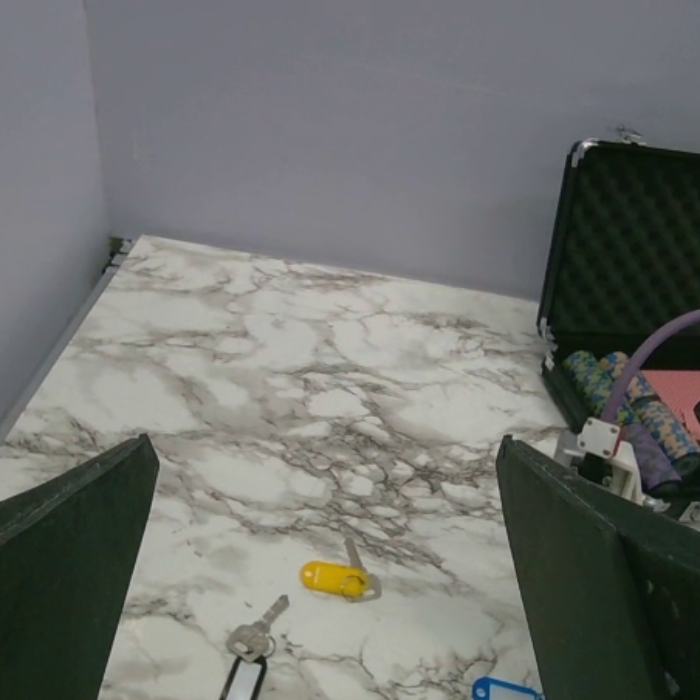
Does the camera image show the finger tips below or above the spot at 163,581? Above.
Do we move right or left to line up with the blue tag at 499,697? Right.
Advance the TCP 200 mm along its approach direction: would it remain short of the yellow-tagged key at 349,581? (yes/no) No.
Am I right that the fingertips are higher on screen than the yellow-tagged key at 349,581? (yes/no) Yes.
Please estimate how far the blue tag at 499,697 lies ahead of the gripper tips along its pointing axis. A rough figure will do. Approximately 12 mm.
